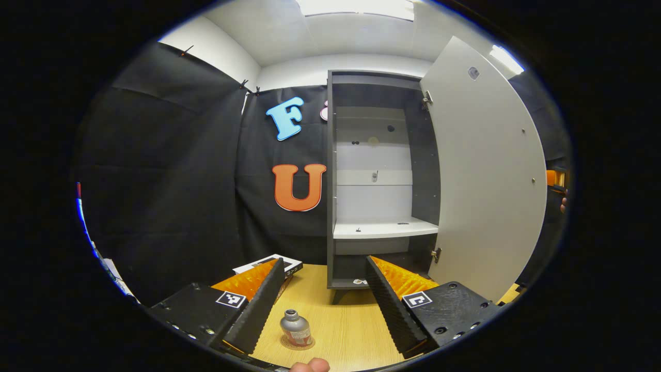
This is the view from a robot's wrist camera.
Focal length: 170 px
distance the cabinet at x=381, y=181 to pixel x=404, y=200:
0.14 metres
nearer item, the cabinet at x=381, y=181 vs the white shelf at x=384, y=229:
the white shelf
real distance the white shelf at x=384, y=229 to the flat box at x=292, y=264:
0.40 metres
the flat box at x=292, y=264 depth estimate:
0.60 metres
